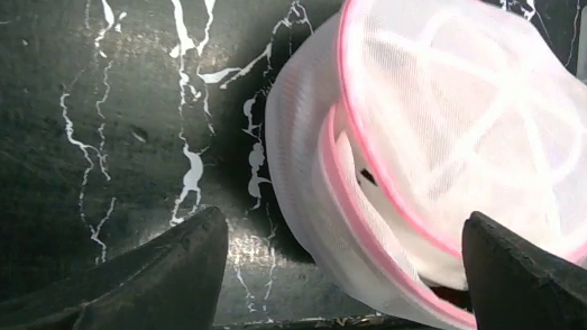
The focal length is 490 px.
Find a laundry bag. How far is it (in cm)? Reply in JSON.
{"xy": [433, 125], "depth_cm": 19.3}
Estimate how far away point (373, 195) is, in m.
0.188
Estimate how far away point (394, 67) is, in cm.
19.4
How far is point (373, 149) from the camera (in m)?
0.182
